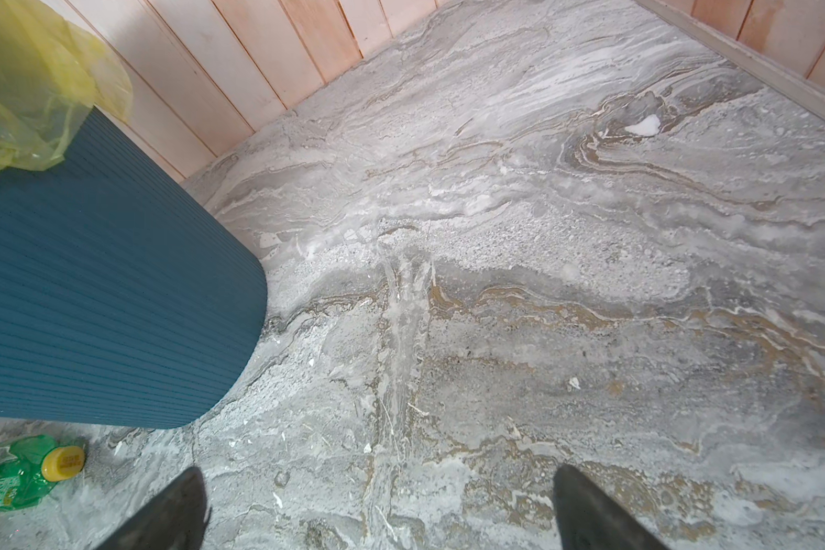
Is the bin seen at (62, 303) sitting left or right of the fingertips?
Left.

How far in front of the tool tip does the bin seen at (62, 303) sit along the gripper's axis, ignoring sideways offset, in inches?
About 4.6in.

